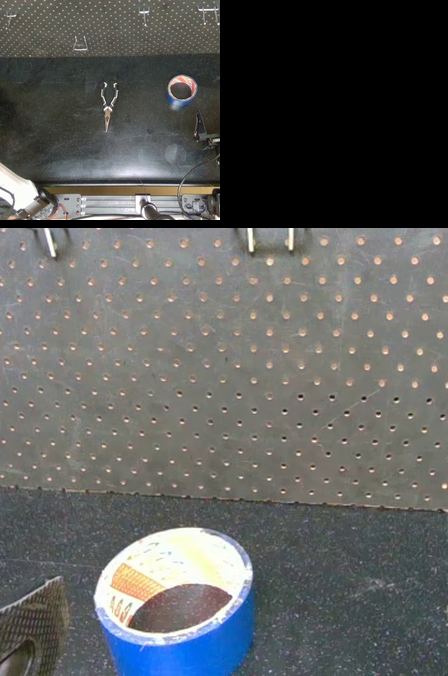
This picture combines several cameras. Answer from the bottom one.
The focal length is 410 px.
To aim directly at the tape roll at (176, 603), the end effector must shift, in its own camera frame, down.
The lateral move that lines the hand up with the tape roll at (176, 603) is 0.060 metres left.
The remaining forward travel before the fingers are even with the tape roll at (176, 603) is 0.126 metres.
